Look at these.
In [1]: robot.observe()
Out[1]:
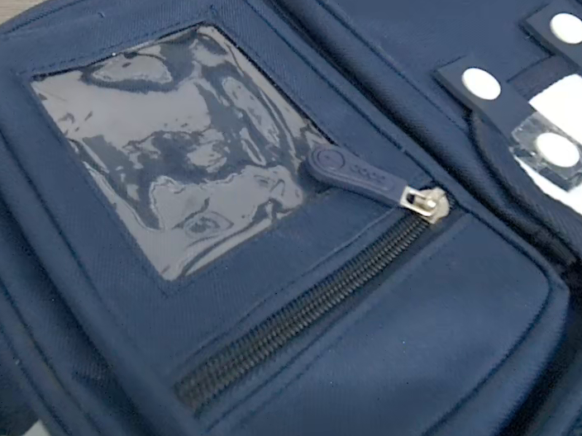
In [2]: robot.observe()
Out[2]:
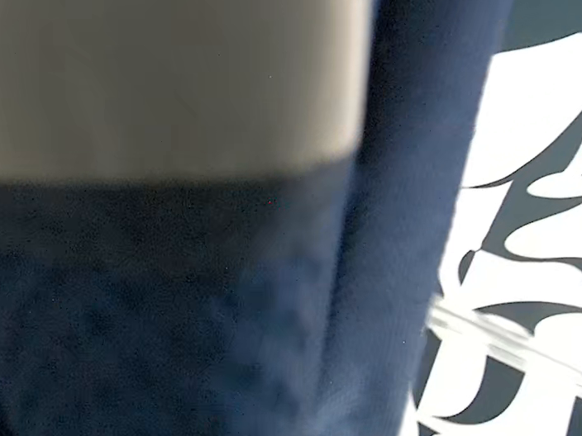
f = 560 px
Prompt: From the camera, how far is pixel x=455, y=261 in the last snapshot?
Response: 0.801 m.

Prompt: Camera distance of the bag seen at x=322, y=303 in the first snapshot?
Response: 0.146 m.

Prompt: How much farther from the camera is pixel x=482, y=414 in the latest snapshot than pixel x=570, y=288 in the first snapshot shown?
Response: 0.659 m.

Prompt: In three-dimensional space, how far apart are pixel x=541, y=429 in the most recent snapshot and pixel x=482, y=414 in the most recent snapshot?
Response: 0.070 m.

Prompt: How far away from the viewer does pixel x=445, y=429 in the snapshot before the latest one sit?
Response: 0.134 m.

